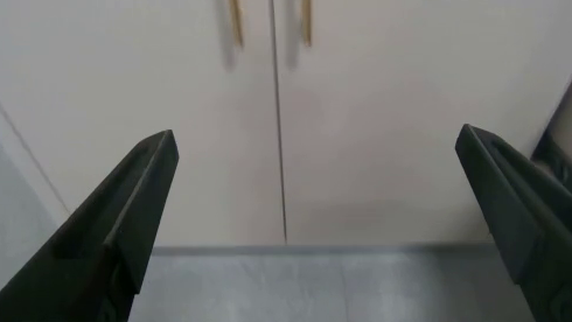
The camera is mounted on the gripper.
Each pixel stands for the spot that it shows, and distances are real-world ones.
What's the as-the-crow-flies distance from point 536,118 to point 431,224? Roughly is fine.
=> 252mm
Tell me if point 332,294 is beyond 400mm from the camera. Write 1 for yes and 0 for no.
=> 1
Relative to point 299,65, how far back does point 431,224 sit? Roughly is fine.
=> 216mm
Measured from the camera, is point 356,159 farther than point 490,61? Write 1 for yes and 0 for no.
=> 1
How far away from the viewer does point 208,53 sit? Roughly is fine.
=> 457mm
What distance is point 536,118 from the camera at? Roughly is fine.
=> 526mm
